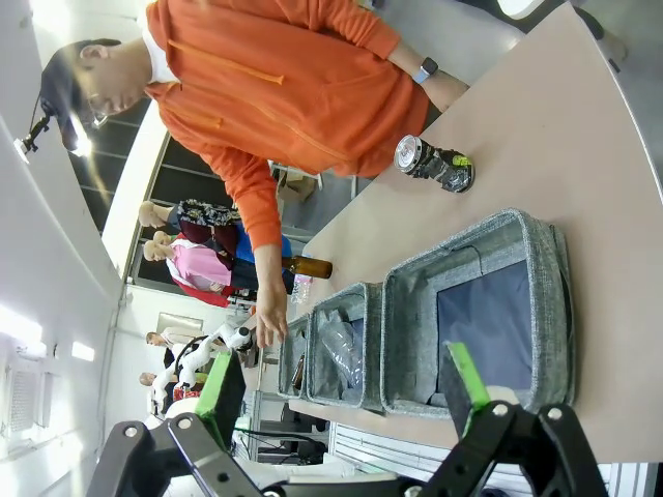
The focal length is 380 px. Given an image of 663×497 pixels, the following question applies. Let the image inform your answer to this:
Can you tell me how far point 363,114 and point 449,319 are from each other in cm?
47.4

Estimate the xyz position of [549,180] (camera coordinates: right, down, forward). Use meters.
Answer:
(0.275, -0.096, 0.414)

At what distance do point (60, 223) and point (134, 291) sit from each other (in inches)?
125.40

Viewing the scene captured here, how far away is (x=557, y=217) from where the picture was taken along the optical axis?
0.395 meters

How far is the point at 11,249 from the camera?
76.15 inches

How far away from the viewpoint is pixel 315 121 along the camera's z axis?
76.5 cm

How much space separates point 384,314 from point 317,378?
13.16 inches

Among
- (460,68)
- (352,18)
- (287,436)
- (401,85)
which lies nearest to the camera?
(352,18)

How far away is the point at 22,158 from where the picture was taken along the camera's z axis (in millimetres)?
1866

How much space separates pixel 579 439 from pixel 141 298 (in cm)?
653.8

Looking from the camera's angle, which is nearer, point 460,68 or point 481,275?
point 481,275

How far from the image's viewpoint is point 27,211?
2.103m

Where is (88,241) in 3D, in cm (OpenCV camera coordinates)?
(-276.7, -16.3, 363.5)

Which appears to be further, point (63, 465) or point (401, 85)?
point (63, 465)

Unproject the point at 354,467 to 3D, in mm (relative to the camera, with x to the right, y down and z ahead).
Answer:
(66, 618, 977)

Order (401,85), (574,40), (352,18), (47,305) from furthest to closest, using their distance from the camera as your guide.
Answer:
(47,305) → (401,85) → (352,18) → (574,40)

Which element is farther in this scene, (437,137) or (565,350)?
(437,137)

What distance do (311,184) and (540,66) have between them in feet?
12.278

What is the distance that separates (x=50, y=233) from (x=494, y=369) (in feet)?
11.227

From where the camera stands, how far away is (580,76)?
36.7 centimetres

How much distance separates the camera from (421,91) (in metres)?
0.787

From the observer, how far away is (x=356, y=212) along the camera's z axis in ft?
3.272

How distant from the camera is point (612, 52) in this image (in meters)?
1.036
